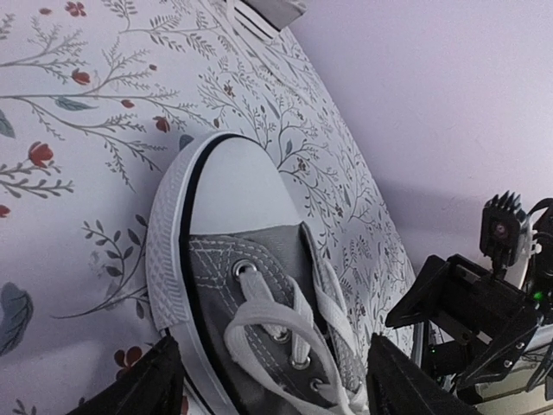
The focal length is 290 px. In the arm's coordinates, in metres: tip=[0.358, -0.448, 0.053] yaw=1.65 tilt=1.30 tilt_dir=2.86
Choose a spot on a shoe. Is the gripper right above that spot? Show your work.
Shoe: at (243, 290)
Where the gripper would land: (250, 355)
Gap right in the image ≈ -0.007 m
Gap up in the image ≈ 0.025 m
Image right, in the arm's axes = (cos(yaw), sin(yaw)) = (cos(1.65), sin(1.65)) = (-0.079, 0.997)
Image up, in the arm's axes = (-sin(yaw), cos(yaw)) = (-0.997, -0.079)
Move = gap right × image right + gap up × image up = -0.007 × (-0.079, 0.997) + 0.025 × (-0.997, -0.079) = (-0.024, -0.009) m
New position = tip + move = (0.358, -0.448) + (-0.024, -0.009) = (0.334, -0.457) m
Length of the move = √((-0.024)² + (-0.009)²) = 0.026 m
Lined up (within 0.02 m)? 0.026 ≥ 0.02, so no
